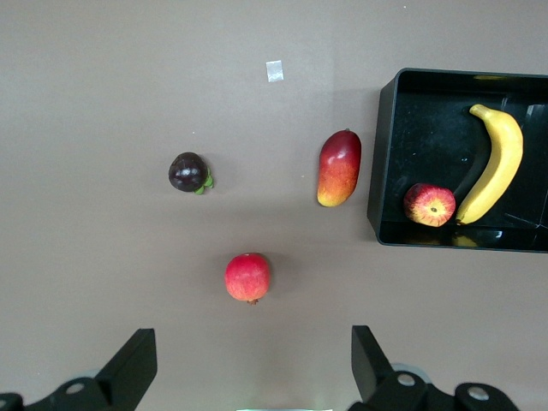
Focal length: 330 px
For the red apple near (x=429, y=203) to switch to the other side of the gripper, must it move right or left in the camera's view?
Left

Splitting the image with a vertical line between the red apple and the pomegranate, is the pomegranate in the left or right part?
Left

